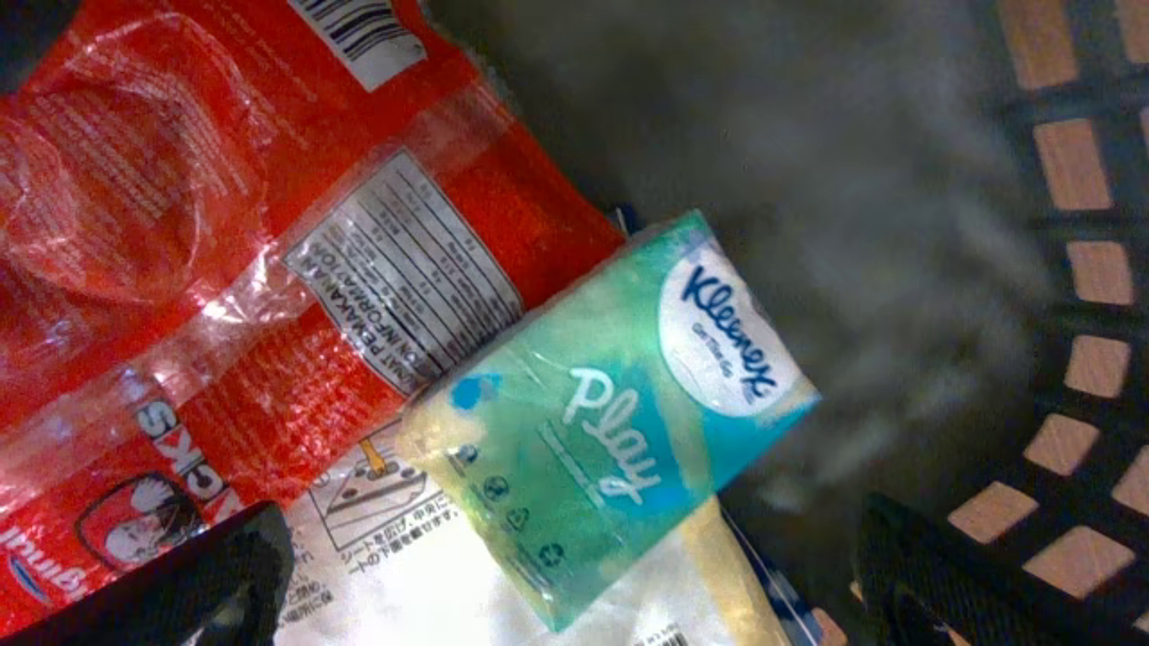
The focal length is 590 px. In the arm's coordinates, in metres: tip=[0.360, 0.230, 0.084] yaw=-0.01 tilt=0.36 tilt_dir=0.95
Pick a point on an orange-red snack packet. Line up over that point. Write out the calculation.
Orange-red snack packet: at (293, 216)
Spot straight below the gripper: (555, 492)
Error right in the picture ~ -0.046 m
Error up in the picture ~ 0.051 m
Picture right, in the arm's axes = (cos(yaw), sin(yaw)) = (cos(-0.01), sin(-0.01)) = (1.000, -0.010)
Picture up, in the arm's axes = (-sin(yaw), cos(yaw)) = (0.010, 1.000)
Move = error right * picture right + error up * picture up = -0.046 * (1.000, -0.010) + 0.051 * (0.010, 1.000) = (-0.045, 0.051) m
Target = tip + move = (0.360, 0.230) + (-0.045, 0.051) = (0.315, 0.281) m
Length of the move = sqrt((-0.045)**2 + 0.051**2) = 0.068 m
Already lined up (within 0.02 m)? 0.068 >= 0.02, so no
